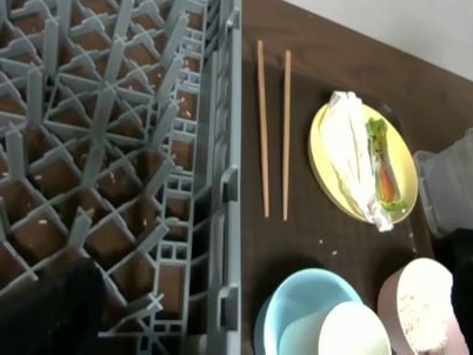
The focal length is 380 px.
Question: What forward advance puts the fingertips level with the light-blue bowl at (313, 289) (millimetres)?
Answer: 207 millimetres

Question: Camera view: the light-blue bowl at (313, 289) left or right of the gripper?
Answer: right

